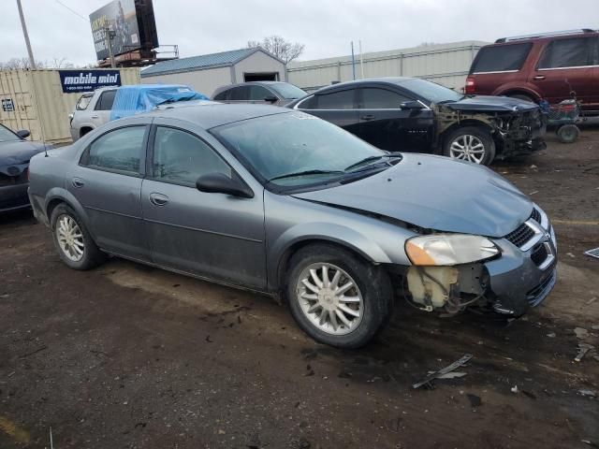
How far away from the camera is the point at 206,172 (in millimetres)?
3762

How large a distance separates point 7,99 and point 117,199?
17.7 m

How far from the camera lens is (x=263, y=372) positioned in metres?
3.12

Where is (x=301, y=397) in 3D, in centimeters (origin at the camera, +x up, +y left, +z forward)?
(-99, -1, 285)

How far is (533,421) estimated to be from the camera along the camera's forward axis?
254 cm

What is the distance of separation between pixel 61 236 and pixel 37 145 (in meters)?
3.56

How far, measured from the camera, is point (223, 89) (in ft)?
44.0

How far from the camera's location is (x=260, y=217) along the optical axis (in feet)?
11.2

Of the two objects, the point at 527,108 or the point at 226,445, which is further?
the point at 527,108

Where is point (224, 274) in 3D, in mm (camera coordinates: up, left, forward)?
(-379, 570, 3752)

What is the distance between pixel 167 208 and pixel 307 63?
26.0 m

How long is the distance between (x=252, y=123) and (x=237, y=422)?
91.8 inches

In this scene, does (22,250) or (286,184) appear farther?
(22,250)

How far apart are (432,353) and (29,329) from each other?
3.07 meters

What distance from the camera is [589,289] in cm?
390

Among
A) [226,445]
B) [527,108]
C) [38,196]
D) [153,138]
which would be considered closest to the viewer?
[226,445]

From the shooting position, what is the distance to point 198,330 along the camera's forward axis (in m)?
3.70

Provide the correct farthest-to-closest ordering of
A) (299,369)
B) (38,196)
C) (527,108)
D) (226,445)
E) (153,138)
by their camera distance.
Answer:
(527,108), (38,196), (153,138), (299,369), (226,445)

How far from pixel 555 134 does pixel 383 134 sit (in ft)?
19.2

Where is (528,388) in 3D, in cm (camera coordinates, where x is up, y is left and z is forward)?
(-92, -129, 279)

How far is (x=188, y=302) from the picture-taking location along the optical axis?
4176mm

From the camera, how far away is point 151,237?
4.13 meters
